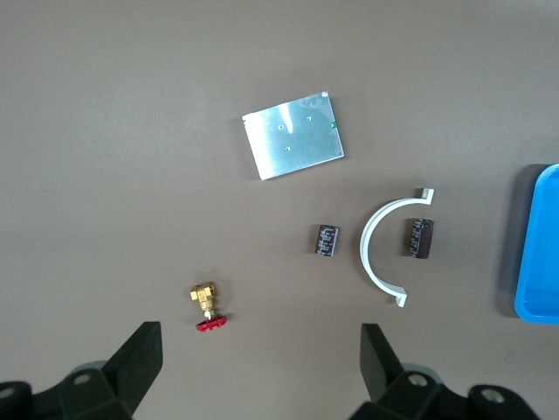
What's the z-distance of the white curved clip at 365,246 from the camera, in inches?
21.4 inches
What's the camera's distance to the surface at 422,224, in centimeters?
53.4 centimeters
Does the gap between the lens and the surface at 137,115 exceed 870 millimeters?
no
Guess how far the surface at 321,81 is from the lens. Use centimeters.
52.7 centimeters
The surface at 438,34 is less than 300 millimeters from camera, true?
no
